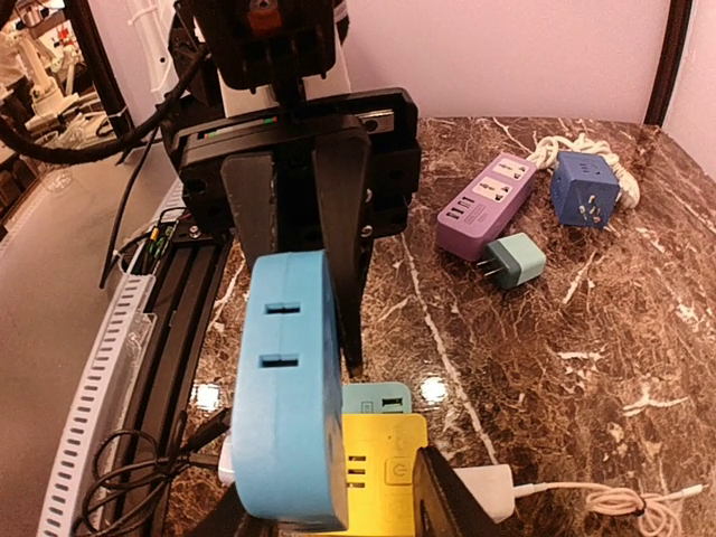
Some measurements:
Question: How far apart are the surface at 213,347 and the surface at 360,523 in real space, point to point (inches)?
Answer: 8.6 inches

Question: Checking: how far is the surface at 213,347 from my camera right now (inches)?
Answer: 12.3 inches

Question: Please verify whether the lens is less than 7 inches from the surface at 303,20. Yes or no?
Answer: yes

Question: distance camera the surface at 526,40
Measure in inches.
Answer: 19.3 inches

